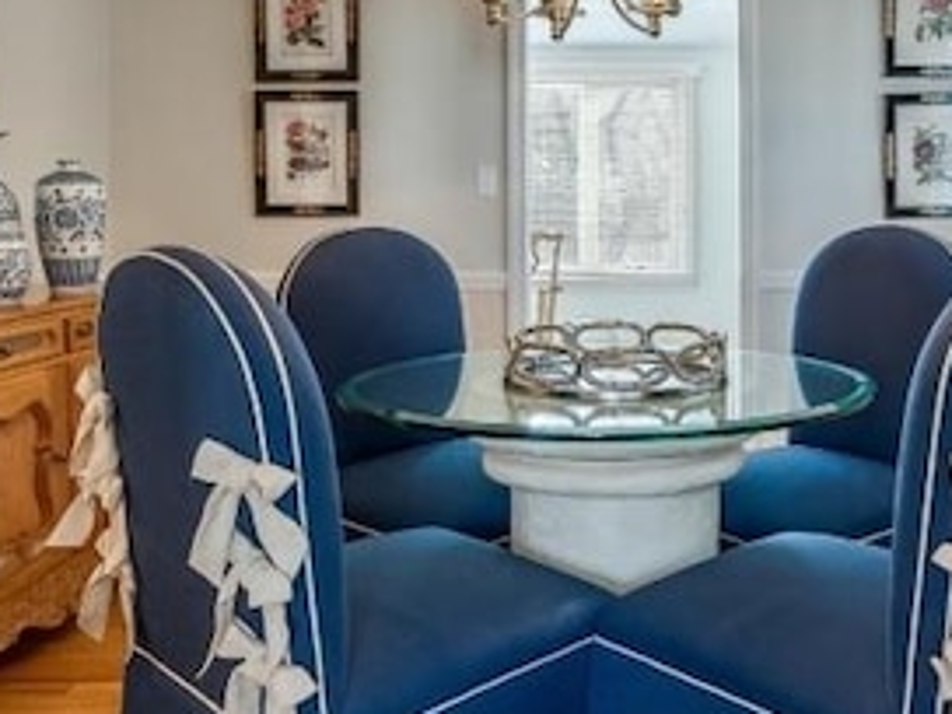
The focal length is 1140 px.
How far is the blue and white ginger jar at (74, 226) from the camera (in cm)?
293.9
